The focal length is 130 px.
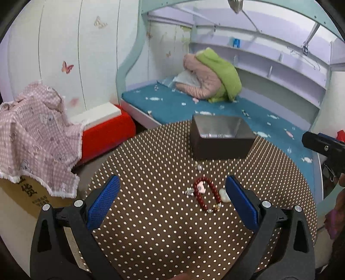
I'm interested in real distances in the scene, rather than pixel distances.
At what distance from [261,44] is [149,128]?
5.222ft

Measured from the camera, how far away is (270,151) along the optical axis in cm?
32.5

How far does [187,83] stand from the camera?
1.325 m

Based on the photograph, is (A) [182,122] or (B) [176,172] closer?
(B) [176,172]

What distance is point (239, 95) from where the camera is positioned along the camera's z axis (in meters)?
1.509

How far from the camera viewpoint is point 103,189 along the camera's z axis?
82mm

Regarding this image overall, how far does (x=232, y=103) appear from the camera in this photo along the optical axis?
4.275 feet

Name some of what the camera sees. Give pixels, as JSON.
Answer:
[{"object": "white trinket", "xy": [224, 194]}, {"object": "red bracelet", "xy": [205, 193]}]

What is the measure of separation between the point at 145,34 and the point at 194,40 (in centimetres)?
82.3

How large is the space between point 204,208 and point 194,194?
0.035m

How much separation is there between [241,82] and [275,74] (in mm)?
487

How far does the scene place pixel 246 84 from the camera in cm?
137.6

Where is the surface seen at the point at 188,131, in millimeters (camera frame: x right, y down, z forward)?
(45, -21, 380)

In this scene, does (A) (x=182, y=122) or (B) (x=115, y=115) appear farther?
(B) (x=115, y=115)

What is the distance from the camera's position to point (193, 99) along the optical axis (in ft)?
4.228

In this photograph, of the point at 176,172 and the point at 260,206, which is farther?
the point at 176,172

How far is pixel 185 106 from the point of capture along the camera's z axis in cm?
114.2

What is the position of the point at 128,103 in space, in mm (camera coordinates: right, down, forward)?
(-432, -350, 1219)
